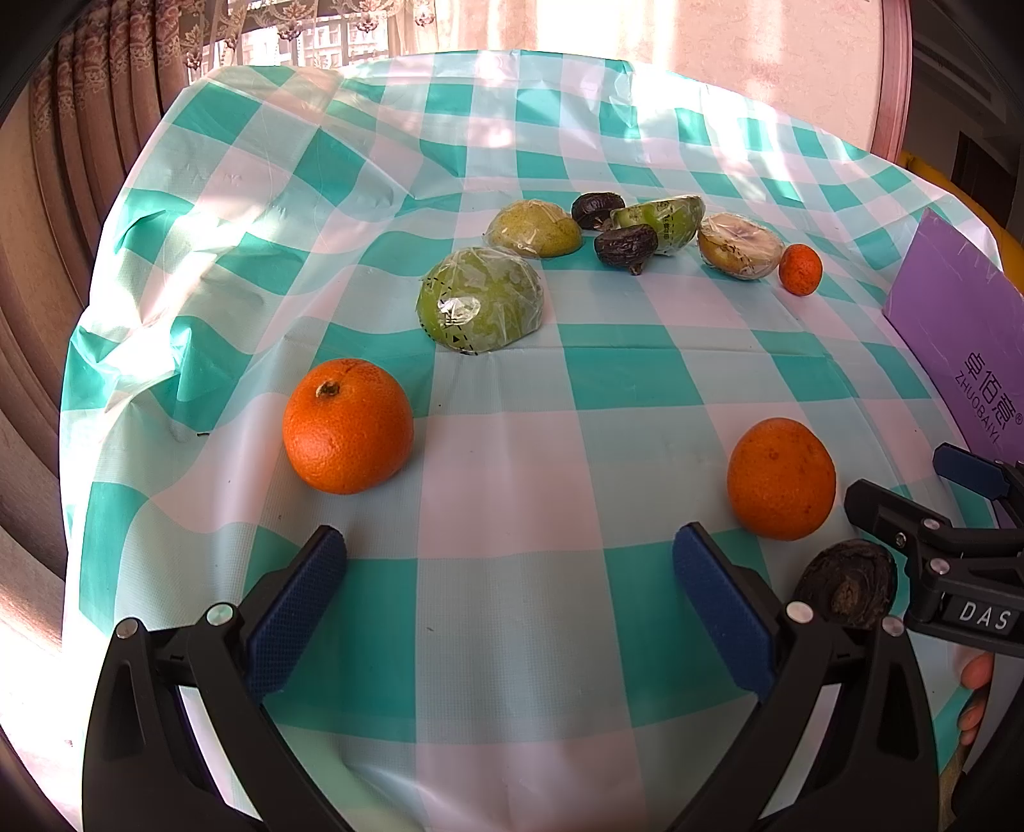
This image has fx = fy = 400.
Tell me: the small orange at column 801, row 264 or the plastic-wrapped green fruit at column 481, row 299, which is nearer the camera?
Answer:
Should be the plastic-wrapped green fruit.
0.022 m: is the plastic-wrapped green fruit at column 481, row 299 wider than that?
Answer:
yes
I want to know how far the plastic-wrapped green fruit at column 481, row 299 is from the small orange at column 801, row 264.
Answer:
~223 mm
